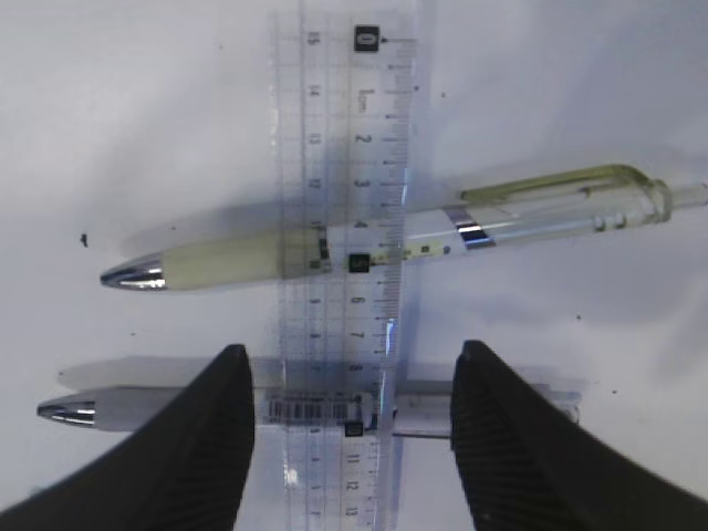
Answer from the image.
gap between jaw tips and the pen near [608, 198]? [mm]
approx. 73mm
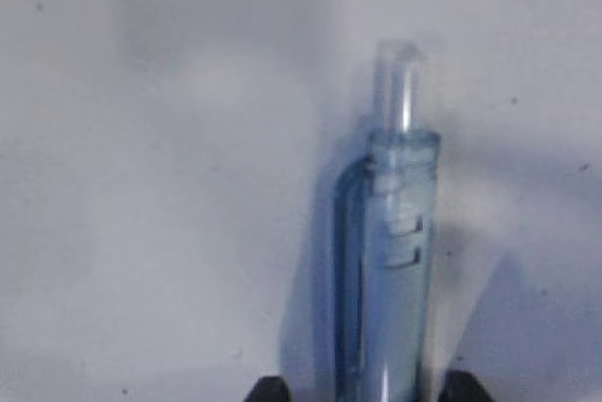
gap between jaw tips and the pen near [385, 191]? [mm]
approx. 39mm
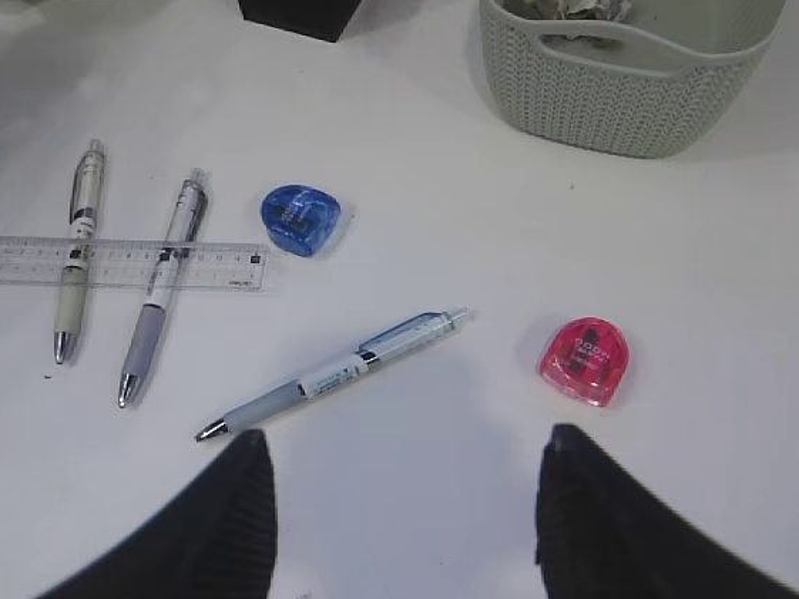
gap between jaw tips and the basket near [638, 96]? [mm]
approx. 293mm
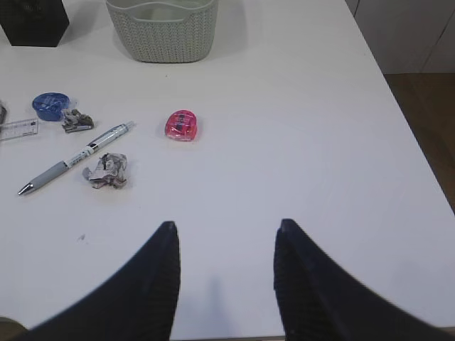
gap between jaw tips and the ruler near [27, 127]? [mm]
approx. 396mm
